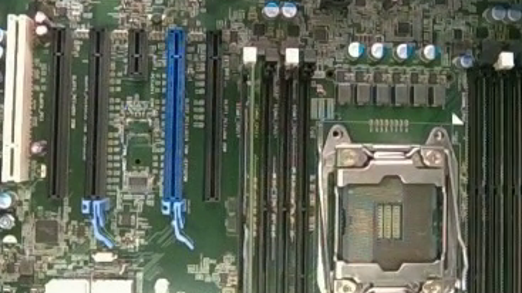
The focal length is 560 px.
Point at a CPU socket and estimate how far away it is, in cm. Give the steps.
Pixel: (391, 245)
Opposite edges: (321, 220), (459, 222)
Span in pixels = sqrt((459 - 321)^2 + (222 - 220)^2) = 138 px
True span: about 7.7 cm
Depth = focal length * true span / span in pixels = 560 * 7.7 / 138 = 31.2 cm
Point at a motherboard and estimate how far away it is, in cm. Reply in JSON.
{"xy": [239, 134], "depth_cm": 30.8}
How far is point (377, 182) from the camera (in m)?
0.30
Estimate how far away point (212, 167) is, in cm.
30.5
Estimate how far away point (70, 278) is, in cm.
30.1
